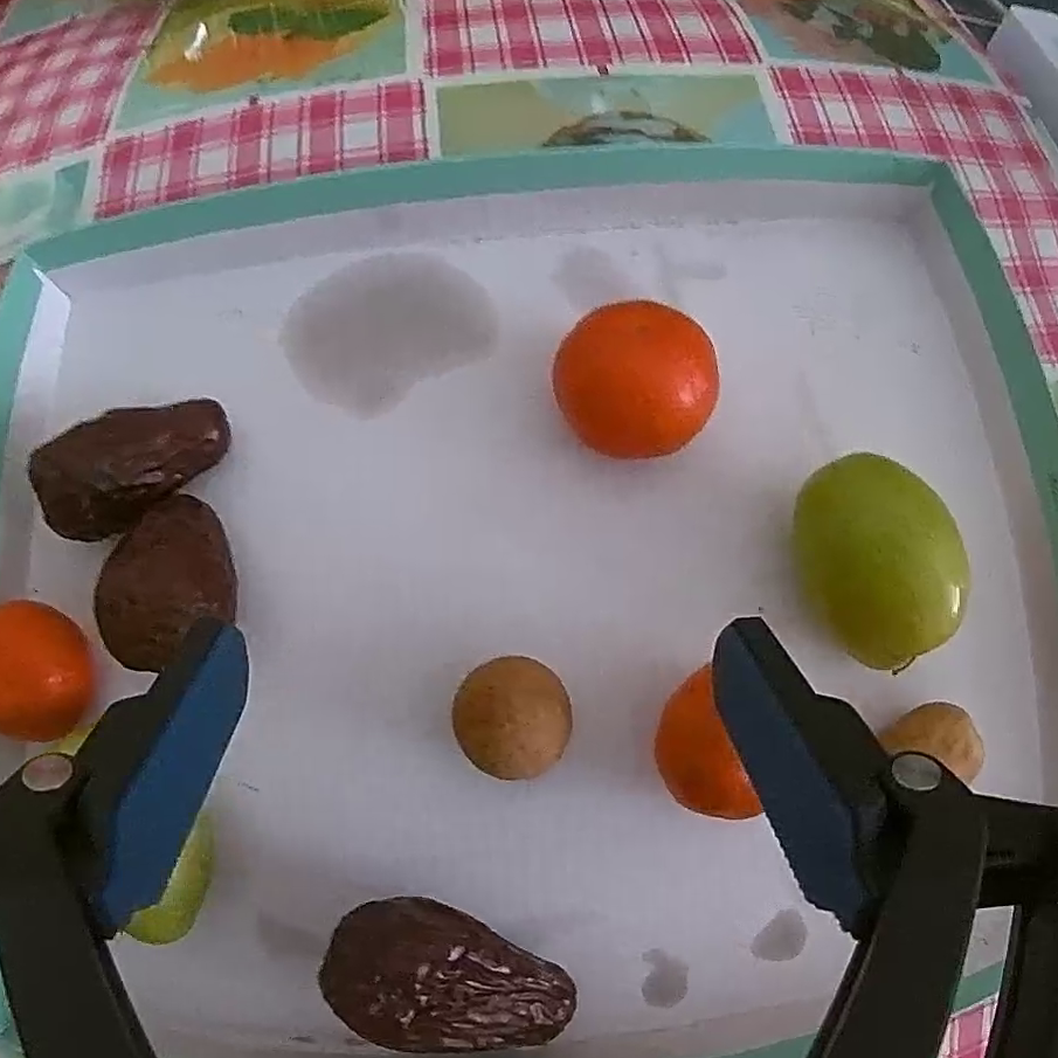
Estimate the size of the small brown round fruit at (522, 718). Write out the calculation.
Physical size ≈ 2.5 cm
Endpoints: (451, 718), (572, 718)
Size in the image = 572 - 451 = 121 px
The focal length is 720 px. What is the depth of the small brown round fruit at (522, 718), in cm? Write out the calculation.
Depth = focal length · physical size / size in the image = 720 · 2.5 / 121 = 14.9 cm
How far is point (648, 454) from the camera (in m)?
0.162
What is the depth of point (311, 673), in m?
0.162
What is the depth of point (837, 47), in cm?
22.3
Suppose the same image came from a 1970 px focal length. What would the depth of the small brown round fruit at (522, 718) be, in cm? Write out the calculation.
Depth = focal length · physical size / size in the image = 1970 · 2.5 / 121 = 40.7 cm
